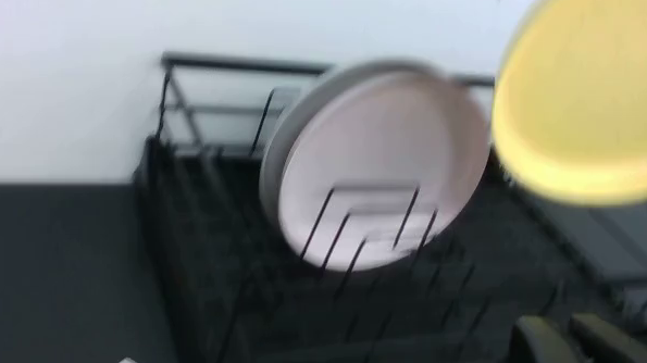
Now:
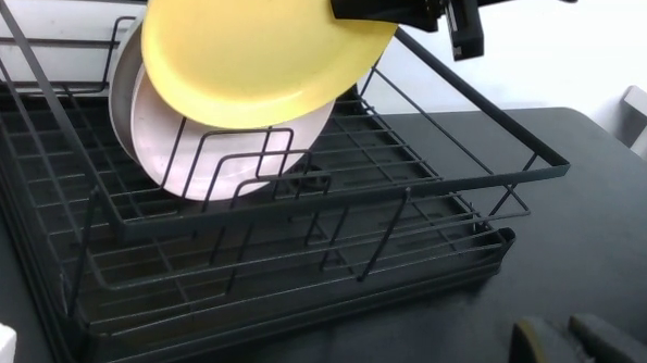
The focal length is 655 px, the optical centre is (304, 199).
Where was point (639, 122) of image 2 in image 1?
out of view
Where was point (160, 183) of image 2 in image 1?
[300, 252]
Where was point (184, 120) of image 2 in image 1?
[329, 191]
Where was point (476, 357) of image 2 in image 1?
out of view
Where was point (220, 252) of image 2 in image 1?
[354, 323]
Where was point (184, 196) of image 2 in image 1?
[323, 267]
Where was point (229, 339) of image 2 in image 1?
out of view
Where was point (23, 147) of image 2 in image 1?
[179, 206]
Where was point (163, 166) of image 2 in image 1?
[306, 234]
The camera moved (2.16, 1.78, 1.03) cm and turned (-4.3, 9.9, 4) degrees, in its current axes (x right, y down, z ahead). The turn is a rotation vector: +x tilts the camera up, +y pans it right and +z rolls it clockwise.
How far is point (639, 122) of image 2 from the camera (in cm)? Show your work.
Same point in image 1: out of view, so can't triangulate
Depth: about 130.2 cm
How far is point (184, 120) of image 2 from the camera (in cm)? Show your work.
Same point in image 1: (329, 191)
Lens distortion: small
Without the rotation = (329, 191) rotated by (4.3, -9.9, -4) degrees = (213, 144)
Shift in x = 213 - 184 = 29 px
Pixels from centre = 213 - 304 = -91 px
Depth = (focal length * move right - pixels from centre * move ahead) / shift = (655 * 2.16 - (-91) * 1.03) / 29 = (1414.8 - (-93.73)) / 29 = 1508.53 / 29 = 52.0 cm
